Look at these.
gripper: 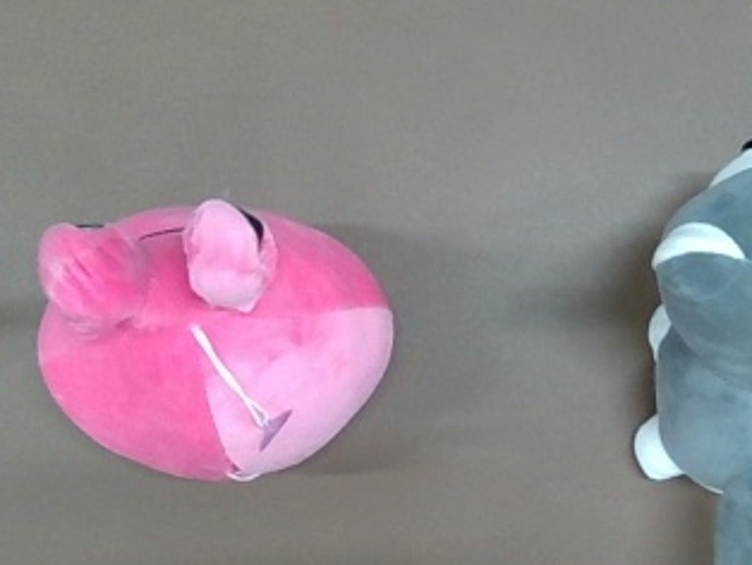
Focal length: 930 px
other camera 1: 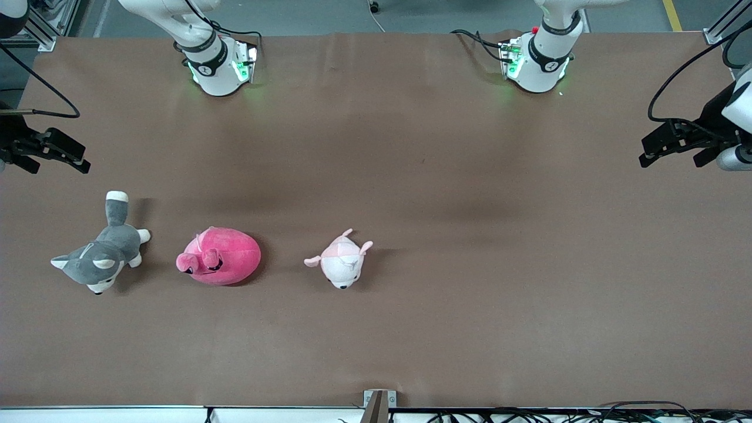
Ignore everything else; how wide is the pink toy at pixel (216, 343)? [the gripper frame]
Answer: About 18.6 cm.
